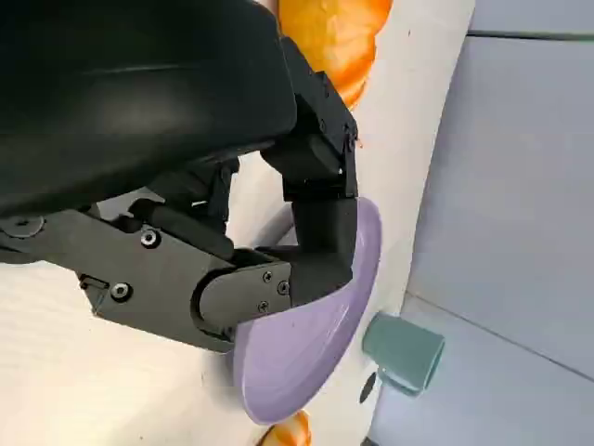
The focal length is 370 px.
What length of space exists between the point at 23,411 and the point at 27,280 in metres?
0.060

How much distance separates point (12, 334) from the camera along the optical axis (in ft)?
0.453

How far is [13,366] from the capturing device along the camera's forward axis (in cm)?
14.2

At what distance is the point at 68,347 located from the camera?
0.158 m

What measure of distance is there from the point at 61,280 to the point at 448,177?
0.496 meters

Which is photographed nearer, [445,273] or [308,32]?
[308,32]

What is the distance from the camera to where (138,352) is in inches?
7.59

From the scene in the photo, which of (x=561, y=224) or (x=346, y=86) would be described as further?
(x=561, y=224)

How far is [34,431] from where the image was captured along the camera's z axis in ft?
0.518

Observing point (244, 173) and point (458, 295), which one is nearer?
point (244, 173)

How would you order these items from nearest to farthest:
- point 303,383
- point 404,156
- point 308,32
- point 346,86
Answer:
point 308,32, point 346,86, point 303,383, point 404,156

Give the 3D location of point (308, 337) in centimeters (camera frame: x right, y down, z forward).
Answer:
(0.6, 11.1, 35.6)

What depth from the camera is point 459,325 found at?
58.2cm

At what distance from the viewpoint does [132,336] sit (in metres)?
0.186

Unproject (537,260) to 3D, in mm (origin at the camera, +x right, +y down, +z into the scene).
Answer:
(311, 48, 478)

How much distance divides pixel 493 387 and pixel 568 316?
17.7cm

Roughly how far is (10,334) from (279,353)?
213 mm

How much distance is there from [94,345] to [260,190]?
123mm

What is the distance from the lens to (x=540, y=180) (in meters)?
0.449

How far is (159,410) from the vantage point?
22.0 cm

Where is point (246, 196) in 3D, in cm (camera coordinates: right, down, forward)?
(-3.4, -1.7, 22.5)

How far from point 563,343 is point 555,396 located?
0.089 meters

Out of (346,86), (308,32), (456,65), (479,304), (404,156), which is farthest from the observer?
(479,304)
